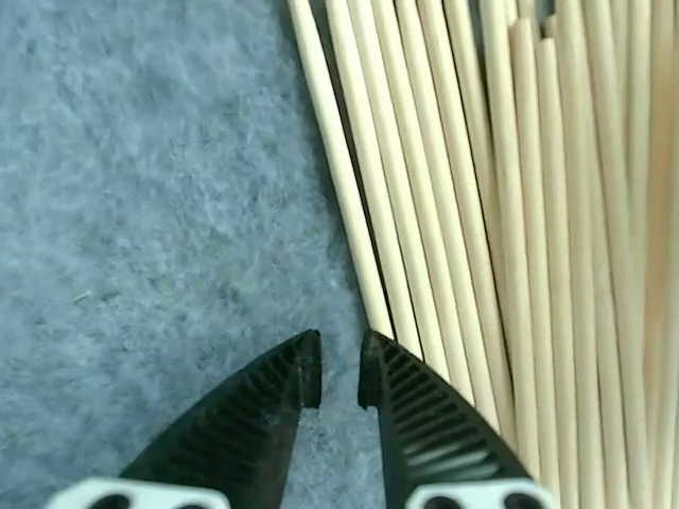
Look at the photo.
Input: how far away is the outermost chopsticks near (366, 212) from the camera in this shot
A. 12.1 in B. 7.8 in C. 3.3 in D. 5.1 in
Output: D. 5.1 in
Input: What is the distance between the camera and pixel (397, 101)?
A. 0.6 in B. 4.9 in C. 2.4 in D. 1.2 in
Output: B. 4.9 in
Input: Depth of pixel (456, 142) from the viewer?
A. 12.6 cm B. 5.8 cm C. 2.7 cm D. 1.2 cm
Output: A. 12.6 cm
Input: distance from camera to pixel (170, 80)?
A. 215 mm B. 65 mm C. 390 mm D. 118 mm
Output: D. 118 mm
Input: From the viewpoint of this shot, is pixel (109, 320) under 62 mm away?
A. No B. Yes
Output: A. No
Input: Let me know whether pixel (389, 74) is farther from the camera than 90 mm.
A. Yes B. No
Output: A. Yes
